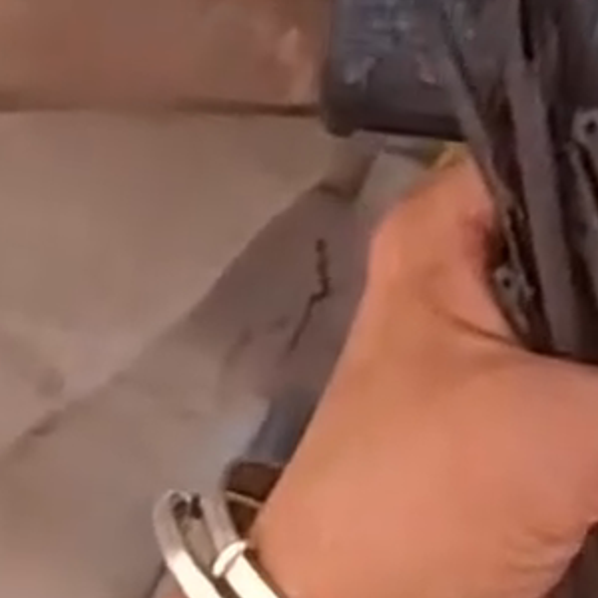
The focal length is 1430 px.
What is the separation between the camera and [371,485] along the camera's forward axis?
22.0 centimetres

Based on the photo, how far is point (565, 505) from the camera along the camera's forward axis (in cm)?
20.8

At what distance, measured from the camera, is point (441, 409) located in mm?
214

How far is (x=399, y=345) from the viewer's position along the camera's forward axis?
0.756ft

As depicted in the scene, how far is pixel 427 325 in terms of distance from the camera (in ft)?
0.746

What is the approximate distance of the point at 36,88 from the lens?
1.182 feet

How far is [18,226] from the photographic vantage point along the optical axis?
88.2cm

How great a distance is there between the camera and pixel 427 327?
0.227 m

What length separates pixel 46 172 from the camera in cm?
87.5

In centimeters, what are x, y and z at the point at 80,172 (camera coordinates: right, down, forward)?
(-13.3, -7.7, 87.5)

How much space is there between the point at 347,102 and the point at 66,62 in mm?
126

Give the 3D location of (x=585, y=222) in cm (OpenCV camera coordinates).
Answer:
(4.1, -1.1, 20.6)

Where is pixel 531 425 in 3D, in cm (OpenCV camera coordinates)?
(3.4, 1.8, 20.8)
